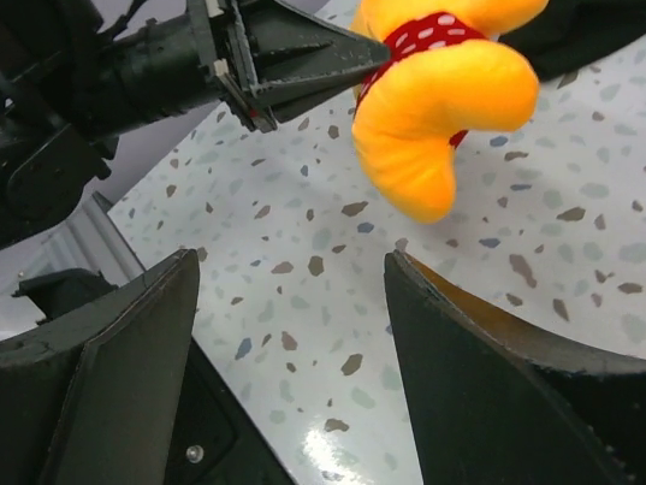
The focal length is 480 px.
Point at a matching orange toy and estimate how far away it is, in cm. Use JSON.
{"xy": [450, 82], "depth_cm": 21.8}
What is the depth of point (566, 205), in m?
0.376
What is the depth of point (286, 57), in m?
0.280
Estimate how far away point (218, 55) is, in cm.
26.1
